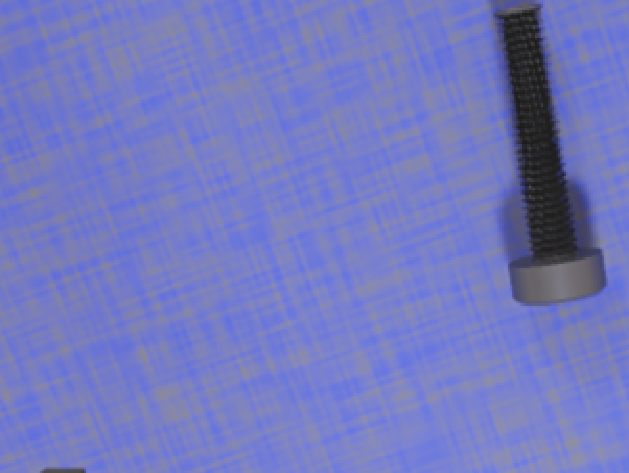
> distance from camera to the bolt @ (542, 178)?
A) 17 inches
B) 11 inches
B
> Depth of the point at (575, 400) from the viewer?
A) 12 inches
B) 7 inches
A
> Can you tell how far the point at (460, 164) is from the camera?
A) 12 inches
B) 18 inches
A
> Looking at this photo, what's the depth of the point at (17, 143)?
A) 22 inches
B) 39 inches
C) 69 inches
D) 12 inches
D
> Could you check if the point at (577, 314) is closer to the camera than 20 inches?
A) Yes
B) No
A
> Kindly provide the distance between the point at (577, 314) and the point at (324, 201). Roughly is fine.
3 inches
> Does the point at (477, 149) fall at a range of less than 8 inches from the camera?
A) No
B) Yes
A
